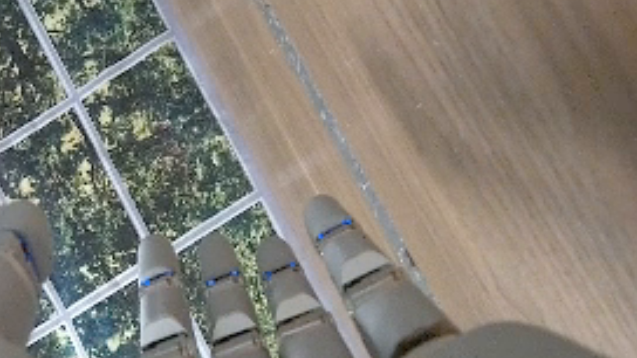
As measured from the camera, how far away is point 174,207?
58.5 centimetres

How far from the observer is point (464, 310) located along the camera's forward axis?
27.7 cm

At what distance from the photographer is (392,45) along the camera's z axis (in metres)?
0.231

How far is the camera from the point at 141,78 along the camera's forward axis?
607 mm

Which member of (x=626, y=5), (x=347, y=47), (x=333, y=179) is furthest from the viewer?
(x=333, y=179)

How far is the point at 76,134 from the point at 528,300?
520mm

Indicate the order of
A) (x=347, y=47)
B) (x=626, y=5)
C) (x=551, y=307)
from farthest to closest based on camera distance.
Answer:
(x=347, y=47)
(x=551, y=307)
(x=626, y=5)

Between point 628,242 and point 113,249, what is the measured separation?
0.514m

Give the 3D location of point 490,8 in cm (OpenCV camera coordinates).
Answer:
(4.5, -4.2, 17.6)

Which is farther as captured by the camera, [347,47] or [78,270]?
[78,270]

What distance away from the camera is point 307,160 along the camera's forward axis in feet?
1.323

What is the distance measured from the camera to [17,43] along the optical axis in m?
0.596

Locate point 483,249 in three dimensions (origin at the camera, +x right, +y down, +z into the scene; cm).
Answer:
(6.4, 2.8, 23.7)

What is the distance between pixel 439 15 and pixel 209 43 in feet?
1.178

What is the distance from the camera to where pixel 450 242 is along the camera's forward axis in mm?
258

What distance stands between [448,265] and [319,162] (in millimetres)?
136

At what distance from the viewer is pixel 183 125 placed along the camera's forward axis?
1.976 ft

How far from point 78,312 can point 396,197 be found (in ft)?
1.409

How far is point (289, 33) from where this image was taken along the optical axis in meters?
0.326

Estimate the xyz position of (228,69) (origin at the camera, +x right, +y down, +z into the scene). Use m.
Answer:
(-0.086, -0.091, 0.499)

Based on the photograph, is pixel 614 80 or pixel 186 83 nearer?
pixel 614 80

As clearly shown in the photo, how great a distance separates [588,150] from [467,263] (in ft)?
0.320
